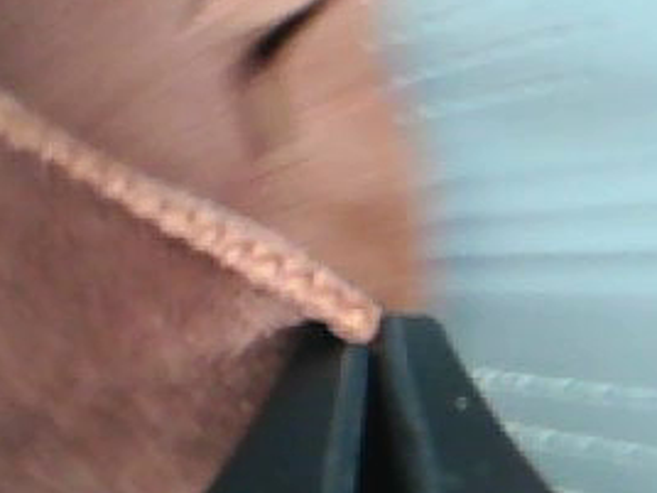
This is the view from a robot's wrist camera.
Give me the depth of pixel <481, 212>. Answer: Pixel <481, 212> has a depth from the camera of 27.2 cm.
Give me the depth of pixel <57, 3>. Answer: Pixel <57, 3> has a depth from the camera of 19.8 cm.
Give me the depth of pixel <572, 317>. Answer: Pixel <572, 317> has a depth from the camera of 24.7 cm.
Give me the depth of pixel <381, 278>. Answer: Pixel <381, 278> has a depth from the camera of 23.9 cm.
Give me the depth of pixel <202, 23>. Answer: Pixel <202, 23> has a depth from the camera of 20.8 cm.
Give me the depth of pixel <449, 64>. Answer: Pixel <449, 64> has a depth from the camera of 25.0 cm.
